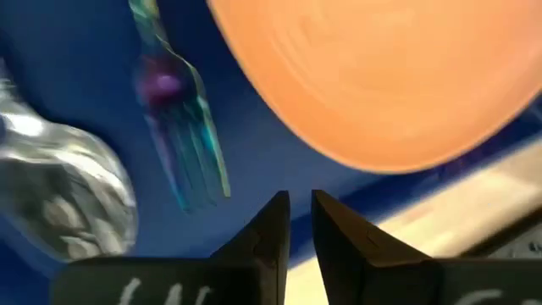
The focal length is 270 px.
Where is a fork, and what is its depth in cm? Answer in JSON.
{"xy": [183, 152], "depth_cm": 13.4}
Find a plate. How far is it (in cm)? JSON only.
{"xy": [382, 76], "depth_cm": 15.1}
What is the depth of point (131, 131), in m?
0.120
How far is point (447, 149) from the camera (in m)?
0.167
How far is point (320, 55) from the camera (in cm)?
13.8
